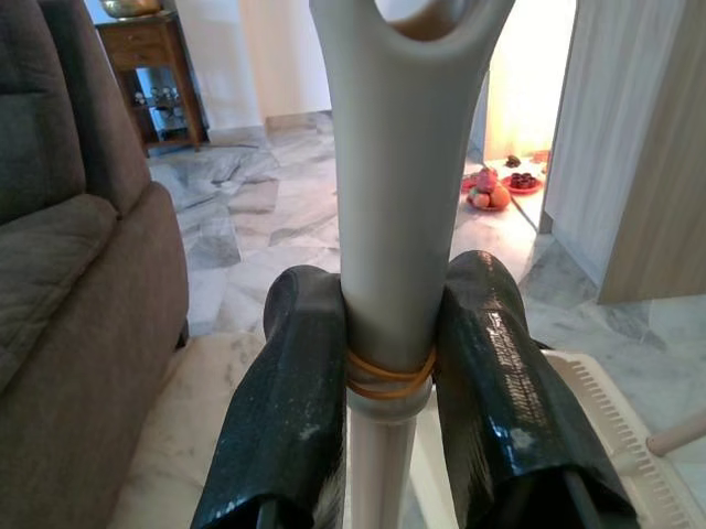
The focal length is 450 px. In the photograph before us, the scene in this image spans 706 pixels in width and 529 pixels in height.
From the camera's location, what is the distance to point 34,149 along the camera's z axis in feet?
2.688

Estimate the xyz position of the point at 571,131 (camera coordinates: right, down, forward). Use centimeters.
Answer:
(60.2, -35.8, 125.5)

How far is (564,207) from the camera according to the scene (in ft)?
4.399

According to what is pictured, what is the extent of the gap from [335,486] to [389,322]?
30 millimetres

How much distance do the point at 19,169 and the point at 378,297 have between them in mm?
975

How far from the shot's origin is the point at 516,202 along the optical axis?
165.8 centimetres

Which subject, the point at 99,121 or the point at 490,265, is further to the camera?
the point at 99,121

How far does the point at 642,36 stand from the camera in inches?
36.84

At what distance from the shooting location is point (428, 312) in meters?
0.083

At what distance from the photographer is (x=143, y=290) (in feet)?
2.922

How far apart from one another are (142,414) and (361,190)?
945 millimetres

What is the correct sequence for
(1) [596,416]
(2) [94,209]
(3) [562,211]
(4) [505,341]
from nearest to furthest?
(4) [505,341], (1) [596,416], (2) [94,209], (3) [562,211]

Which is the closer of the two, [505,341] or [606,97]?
[505,341]

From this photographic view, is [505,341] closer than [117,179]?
Yes

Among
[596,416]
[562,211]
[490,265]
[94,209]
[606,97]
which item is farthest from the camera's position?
[562,211]

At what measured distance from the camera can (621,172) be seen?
3.440ft

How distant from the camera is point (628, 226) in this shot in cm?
106.3

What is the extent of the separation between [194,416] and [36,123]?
26.29 inches

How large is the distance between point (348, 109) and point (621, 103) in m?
1.181

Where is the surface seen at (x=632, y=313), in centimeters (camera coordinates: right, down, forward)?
(71.1, 13.8, 115.3)

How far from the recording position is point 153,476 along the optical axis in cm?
90.7

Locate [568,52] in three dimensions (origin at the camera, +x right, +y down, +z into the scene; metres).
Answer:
(0.583, -0.570, 1.234)

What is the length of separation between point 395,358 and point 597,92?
126.1 centimetres
